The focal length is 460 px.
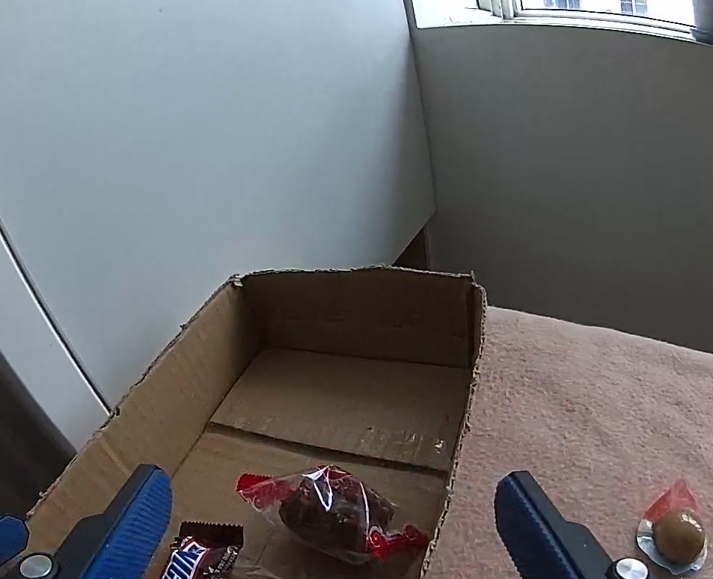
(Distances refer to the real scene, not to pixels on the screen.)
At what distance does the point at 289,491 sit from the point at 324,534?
0.024 metres

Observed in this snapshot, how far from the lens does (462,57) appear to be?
2.026 ft

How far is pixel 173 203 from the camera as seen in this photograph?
0.322m

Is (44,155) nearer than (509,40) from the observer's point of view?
Yes

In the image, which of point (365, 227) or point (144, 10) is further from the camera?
point (365, 227)

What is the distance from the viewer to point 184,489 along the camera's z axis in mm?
231

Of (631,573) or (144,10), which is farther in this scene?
(144,10)

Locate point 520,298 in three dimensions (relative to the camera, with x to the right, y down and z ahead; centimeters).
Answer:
(29.3, 1.1, 79.0)

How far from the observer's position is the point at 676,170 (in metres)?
0.536

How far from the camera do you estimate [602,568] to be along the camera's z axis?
6.6 cm

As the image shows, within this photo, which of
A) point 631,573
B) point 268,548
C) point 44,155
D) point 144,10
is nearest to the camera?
point 631,573

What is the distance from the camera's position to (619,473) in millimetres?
195

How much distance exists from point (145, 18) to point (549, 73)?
1.741 feet

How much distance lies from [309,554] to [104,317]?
204 mm

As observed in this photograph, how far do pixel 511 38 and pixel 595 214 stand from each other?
0.291m

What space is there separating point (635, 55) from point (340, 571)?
67.4 cm

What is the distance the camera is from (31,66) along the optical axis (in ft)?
0.660

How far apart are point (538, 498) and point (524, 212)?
677 millimetres

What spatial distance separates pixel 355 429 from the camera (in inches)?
9.77

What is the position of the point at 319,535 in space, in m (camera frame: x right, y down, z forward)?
(-0.014, 0.102, 0.171)

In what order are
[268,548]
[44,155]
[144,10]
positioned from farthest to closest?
[144,10], [44,155], [268,548]

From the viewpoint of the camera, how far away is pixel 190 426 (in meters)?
0.258

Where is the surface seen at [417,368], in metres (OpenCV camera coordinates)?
(0.038, 0.048, 0.282)
